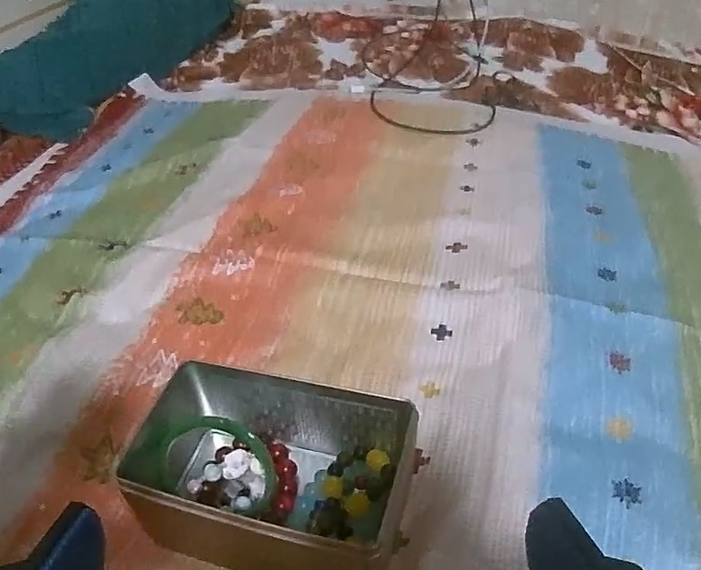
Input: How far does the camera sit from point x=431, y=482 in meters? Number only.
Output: 0.311
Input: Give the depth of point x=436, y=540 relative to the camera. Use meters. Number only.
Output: 0.279
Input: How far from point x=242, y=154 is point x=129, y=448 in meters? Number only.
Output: 0.466
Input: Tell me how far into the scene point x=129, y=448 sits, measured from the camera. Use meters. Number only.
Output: 0.258
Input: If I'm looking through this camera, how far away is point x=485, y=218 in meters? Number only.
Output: 0.530
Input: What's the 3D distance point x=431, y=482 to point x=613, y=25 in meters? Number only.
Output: 0.987
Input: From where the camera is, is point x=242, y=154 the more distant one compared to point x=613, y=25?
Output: no
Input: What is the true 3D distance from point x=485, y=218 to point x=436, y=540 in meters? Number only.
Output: 0.335
